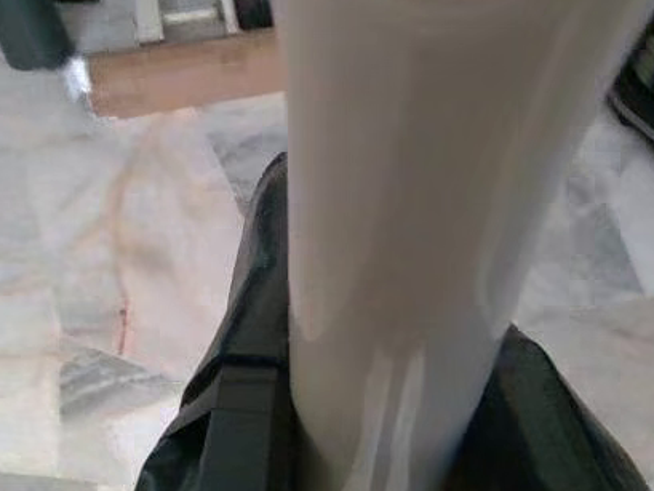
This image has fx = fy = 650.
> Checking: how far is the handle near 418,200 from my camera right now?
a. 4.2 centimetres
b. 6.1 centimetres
b. 6.1 centimetres
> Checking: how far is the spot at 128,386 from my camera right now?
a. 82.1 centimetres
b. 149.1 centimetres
a. 82.1 centimetres
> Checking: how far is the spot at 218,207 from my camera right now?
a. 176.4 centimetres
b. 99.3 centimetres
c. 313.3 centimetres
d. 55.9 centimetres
b. 99.3 centimetres
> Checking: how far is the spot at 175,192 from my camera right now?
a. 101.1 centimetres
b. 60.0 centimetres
a. 101.1 centimetres
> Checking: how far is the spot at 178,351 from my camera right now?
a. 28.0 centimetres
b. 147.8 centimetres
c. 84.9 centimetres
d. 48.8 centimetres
c. 84.9 centimetres
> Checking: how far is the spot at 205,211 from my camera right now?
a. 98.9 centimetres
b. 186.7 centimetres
a. 98.9 centimetres
